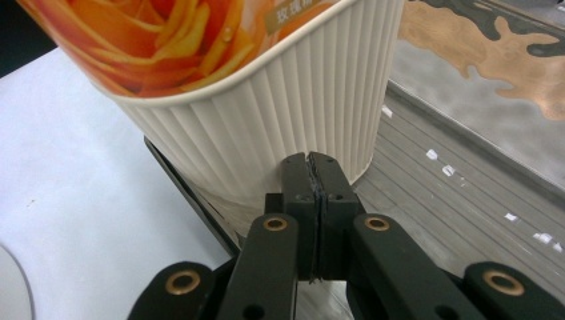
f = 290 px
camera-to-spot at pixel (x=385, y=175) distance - 17.5 centimeters.
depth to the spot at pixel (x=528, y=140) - 15.5 centimeters.
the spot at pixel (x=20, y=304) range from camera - 16.4 centimeters.
